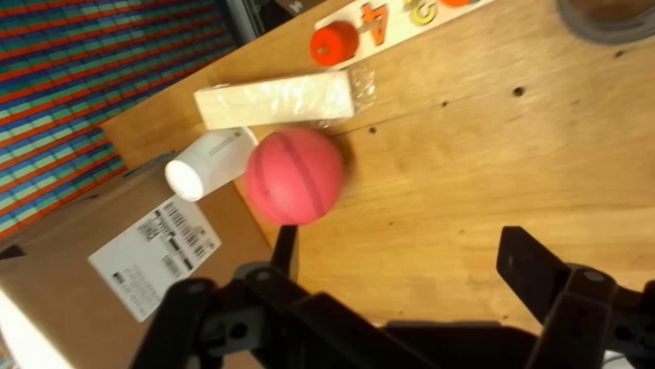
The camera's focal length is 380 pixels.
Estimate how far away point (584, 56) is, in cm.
32.2
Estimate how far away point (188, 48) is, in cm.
117.2
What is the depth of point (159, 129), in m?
0.626
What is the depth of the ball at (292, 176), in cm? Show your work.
Real size ~ 11.6 cm
Endpoints: (246, 176), (343, 176)
Apparent size = 343 - 246 = 97 px
Distance from the camera = focal length * real size / apparent size = 380 * 11.6 / 97 = 45.4 cm
